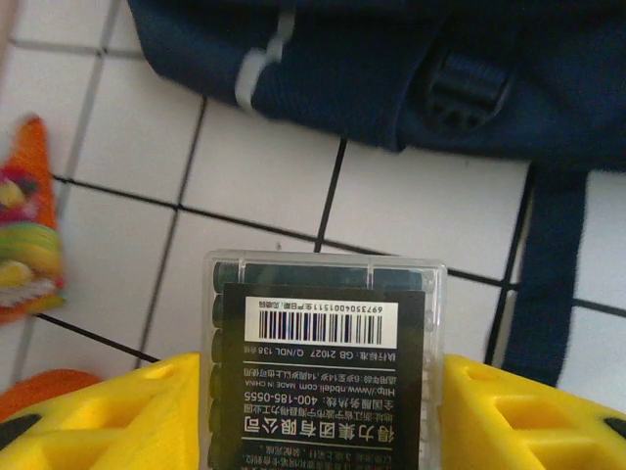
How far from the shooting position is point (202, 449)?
0.280ft

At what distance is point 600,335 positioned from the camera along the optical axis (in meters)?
0.179

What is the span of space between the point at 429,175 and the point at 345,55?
0.255ft

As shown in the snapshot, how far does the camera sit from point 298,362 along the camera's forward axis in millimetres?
82

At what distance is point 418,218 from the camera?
20.9 centimetres

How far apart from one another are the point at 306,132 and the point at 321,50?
62 mm

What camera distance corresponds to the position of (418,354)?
0.080 meters

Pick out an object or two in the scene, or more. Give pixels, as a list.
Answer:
- clear plastic box (323,295)

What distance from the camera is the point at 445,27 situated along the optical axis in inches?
6.40

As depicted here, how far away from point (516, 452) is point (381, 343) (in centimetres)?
3.0

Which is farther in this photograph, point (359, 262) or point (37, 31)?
point (37, 31)

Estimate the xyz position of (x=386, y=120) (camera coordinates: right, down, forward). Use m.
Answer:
(0.033, -0.051, 0.170)

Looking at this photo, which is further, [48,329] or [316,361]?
[48,329]

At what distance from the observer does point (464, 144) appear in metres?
0.165

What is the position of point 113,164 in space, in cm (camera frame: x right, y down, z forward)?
(-14.0, -5.1, 27.3)

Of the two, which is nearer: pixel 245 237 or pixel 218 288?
pixel 218 288

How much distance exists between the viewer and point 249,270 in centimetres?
8.3

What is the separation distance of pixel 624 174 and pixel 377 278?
17.4 centimetres
